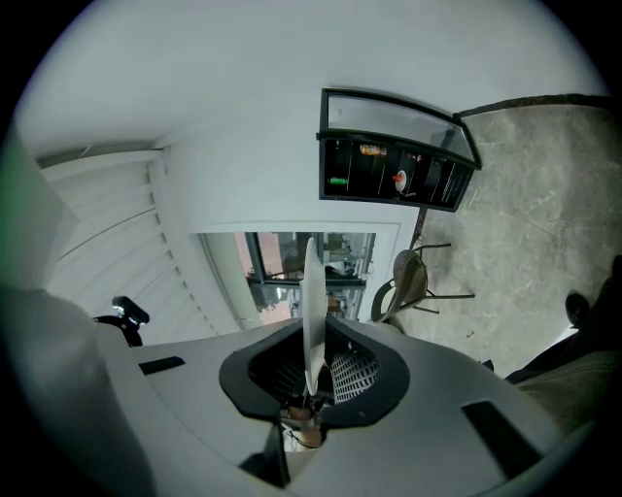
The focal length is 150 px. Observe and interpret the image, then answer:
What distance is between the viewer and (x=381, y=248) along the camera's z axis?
1447 mm

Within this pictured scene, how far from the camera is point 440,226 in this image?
99.3 centimetres

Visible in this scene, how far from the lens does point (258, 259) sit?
1.781 m

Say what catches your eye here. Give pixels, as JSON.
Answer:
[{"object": "plate", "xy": [312, 305]}]

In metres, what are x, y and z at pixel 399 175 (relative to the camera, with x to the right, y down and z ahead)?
(0.568, -0.488, 0.854)

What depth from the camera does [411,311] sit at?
1.325 m

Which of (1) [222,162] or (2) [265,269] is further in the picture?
(2) [265,269]

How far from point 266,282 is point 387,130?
6.690 ft

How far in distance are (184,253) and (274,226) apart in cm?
131.5

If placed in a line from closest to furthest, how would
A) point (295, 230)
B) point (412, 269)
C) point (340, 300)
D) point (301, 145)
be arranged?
point (412, 269)
point (301, 145)
point (295, 230)
point (340, 300)

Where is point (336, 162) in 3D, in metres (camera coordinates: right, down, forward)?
(0.139, -0.564, 0.891)

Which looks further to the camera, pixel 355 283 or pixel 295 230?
pixel 355 283

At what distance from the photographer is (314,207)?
1201mm

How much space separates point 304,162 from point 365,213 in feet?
2.128

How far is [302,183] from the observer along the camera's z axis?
1109 millimetres

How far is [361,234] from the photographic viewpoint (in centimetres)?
165.7

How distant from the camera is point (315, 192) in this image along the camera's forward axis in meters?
1.140

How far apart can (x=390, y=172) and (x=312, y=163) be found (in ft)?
1.889
